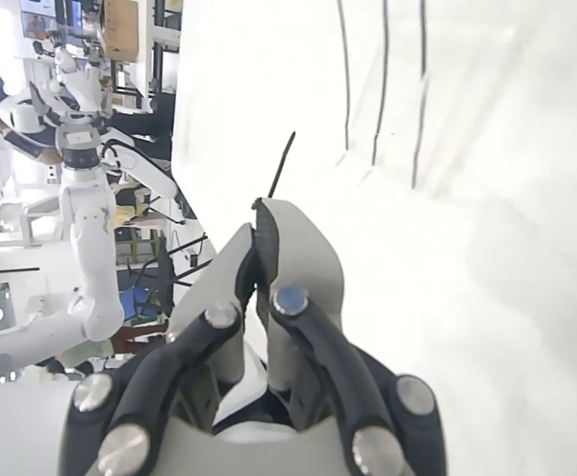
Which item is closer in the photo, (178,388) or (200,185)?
(178,388)

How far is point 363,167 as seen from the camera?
0.775 ft

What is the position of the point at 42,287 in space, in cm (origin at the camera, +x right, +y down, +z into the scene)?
(-432.6, 85.5, 544.6)

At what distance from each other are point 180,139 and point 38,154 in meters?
1.455

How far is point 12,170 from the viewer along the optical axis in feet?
17.441

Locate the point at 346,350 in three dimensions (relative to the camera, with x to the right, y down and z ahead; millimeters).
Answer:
(13, 25, 78)

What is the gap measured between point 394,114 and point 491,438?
7.12 inches

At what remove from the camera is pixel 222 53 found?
1.553ft

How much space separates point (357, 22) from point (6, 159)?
23.489 ft

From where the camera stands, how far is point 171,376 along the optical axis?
0.071 meters

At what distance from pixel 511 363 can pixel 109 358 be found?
4769 mm

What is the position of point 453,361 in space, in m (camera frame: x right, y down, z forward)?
(0.086, 0.063, 0.180)

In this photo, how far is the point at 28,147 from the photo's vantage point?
5.212 feet

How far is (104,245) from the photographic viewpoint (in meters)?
0.666

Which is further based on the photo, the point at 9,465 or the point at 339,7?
the point at 9,465

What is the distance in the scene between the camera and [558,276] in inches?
5.64

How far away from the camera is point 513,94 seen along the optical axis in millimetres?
155

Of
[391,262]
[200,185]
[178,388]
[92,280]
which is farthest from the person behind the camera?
[92,280]

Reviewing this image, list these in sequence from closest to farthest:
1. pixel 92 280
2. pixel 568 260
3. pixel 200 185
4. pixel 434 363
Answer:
pixel 568 260 → pixel 434 363 → pixel 200 185 → pixel 92 280

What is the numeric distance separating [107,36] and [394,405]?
6.637ft

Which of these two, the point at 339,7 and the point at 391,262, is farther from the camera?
the point at 339,7

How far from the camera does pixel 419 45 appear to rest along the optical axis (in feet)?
0.639

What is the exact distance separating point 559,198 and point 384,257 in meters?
0.096
